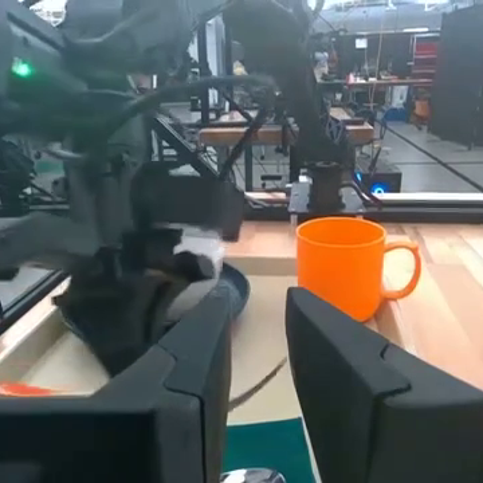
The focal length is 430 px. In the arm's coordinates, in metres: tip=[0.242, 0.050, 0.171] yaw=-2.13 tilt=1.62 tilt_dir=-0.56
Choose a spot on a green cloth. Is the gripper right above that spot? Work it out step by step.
Green cloth: at (266, 444)
Spot straight below the gripper: below the picture
Offset right in the picture ~ 0.009 m
Offset up in the picture ~ 0.136 m
Picture right, in the arm's axes = (cos(yaw), sin(yaw)) = (cos(-2.13), sin(-2.13)) = (-0.531, -0.848)
Picture up, in the arm's axes = (-sin(yaw), cos(yaw)) = (0.848, -0.531)
Move = offset right * picture right + offset up * picture up = 0.009 * (-0.531, -0.848) + 0.136 * (0.848, -0.531) = (0.111, -0.080) m
Target = tip + move = (0.242, 0.050) + (0.111, -0.080) = (0.353, -0.030) m
Length of the move = sqrt(0.111**2 + (-0.080)**2) = 0.137 m
Lined up (within 0.02 m)? 0.137 >= 0.02, so no
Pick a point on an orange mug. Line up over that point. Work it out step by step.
Orange mug: at (332, 254)
Spot straight below the gripper: below the picture
Offset right in the picture ~ 0.085 m
Offset up in the picture ~ 0.279 m
Picture right, in the arm's axes = (cos(yaw), sin(yaw)) = (cos(-2.13), sin(-2.13)) = (-0.531, -0.848)
Picture up, in the arm's axes = (-sin(yaw), cos(yaw)) = (0.848, -0.531)
Move = offset right * picture right + offset up * picture up = 0.085 * (-0.531, -0.848) + 0.279 * (0.848, -0.531) = (0.191, -0.220) m
Target = tip + move = (0.242, 0.050) + (0.191, -0.220) = (0.433, -0.170) m
Length of the move = sqrt(0.191**2 + (-0.220)**2) = 0.291 m
Lined up before the move (within 0.02 m)? 0.291 >= 0.02, so no
